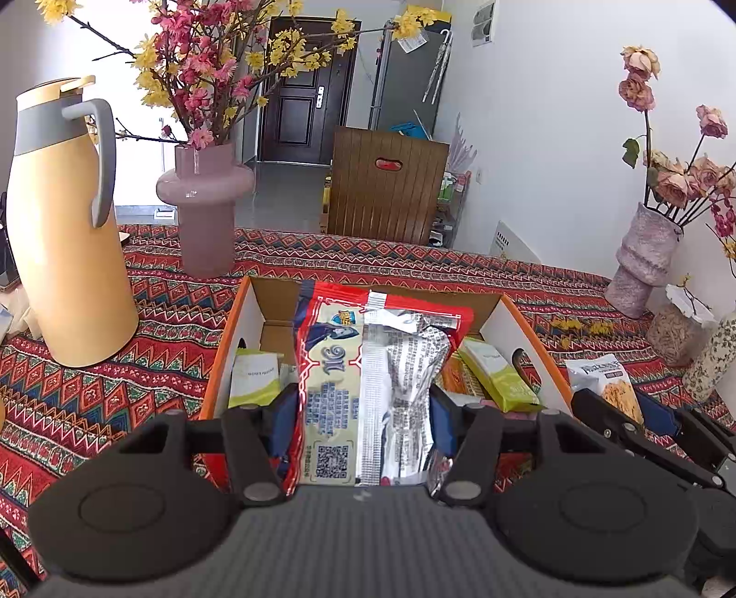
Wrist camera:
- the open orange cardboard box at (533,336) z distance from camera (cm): 35.8
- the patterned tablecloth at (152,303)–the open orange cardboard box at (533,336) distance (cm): 49.3
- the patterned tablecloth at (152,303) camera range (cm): 41.5
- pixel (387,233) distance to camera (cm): 122.9
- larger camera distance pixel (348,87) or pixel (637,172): pixel (348,87)
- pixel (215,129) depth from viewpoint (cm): 38.3
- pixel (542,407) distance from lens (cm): 30.5
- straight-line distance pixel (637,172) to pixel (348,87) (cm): 421.2
